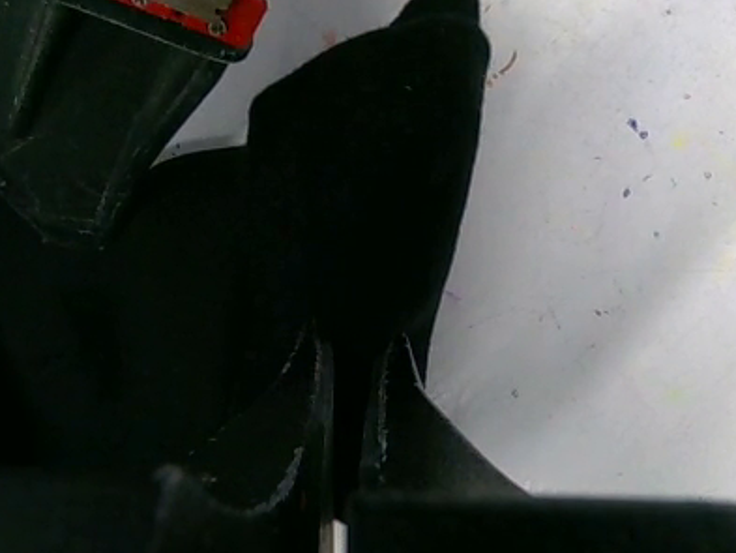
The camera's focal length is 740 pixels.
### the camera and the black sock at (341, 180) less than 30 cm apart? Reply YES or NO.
YES

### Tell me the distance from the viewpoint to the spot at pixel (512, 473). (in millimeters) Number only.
188

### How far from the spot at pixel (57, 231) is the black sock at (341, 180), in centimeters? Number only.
6.2

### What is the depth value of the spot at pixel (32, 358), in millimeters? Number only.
162

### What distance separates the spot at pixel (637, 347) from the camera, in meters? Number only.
0.187

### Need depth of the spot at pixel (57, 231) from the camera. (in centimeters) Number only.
15.7

